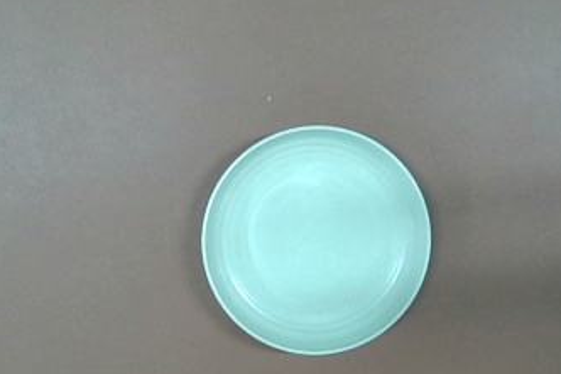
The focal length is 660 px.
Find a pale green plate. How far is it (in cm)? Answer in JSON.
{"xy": [316, 229], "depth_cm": 53.9}
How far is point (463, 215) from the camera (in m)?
0.538
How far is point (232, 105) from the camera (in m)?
0.523
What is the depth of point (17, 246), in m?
0.538
